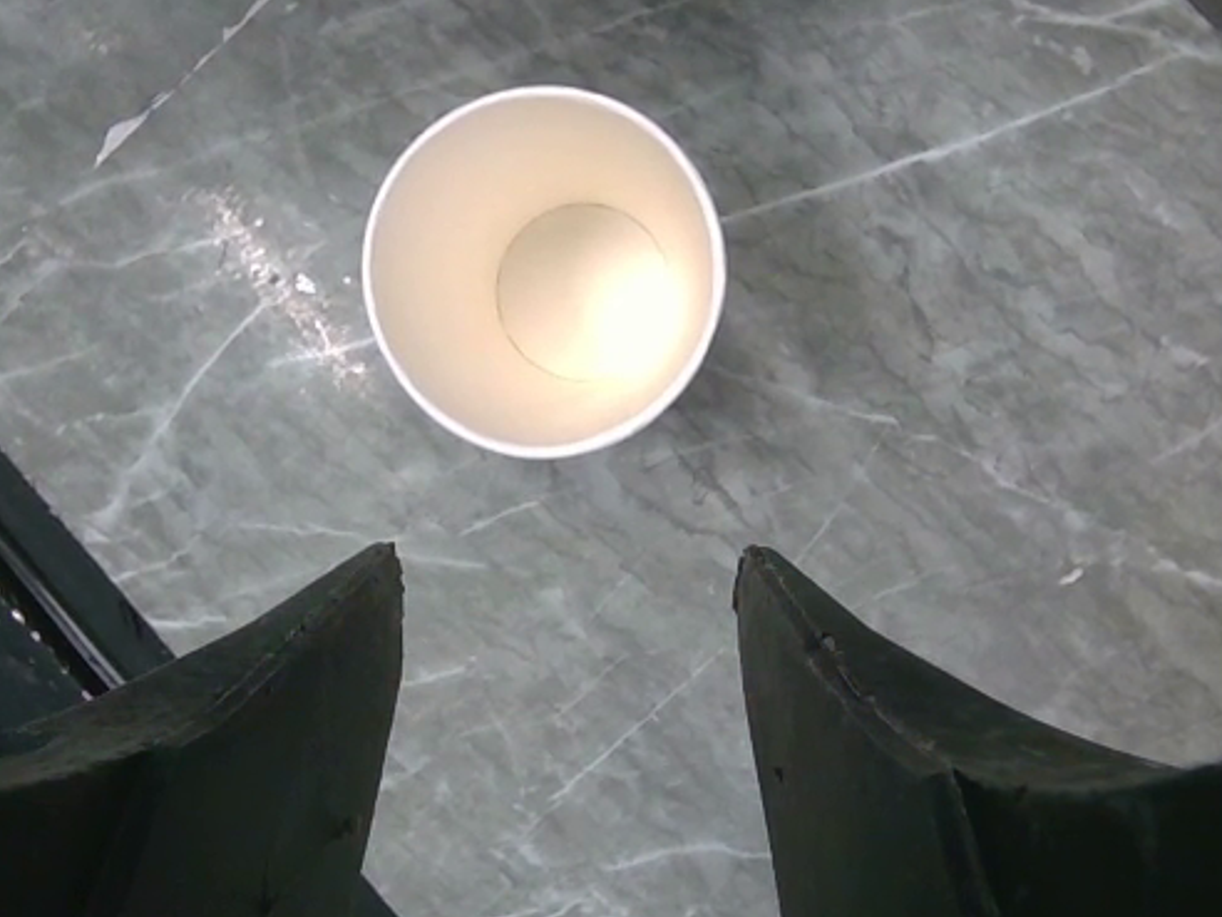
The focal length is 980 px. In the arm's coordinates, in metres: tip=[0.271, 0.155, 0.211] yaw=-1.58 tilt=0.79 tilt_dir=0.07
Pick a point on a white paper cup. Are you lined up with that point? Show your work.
White paper cup: at (542, 242)
Spot straight below the gripper: (640, 446)
Error right in the picture ≈ -0.034 m
Error up in the picture ≈ 0.072 m
Picture right, in the arm's axes = (cos(yaw), sin(yaw)) = (cos(-1.58), sin(-1.58)) = (-0.009, -1.000)
Picture up, in the arm's axes = (-sin(yaw), cos(yaw)) = (1.000, -0.009)
Move = error right × picture right + error up × picture up = -0.034 × (-0.009, -1.000) + 0.072 × (1.000, -0.009) = (0.072, 0.033) m
Target = tip + move = (0.271, 0.155) + (0.072, 0.033) = (0.343, 0.188) m
Length of the move = √(0.072² + 0.033²) = 0.079 m
Lined up (within 0.02 m)? 0.079 ≥ 0.02, so no
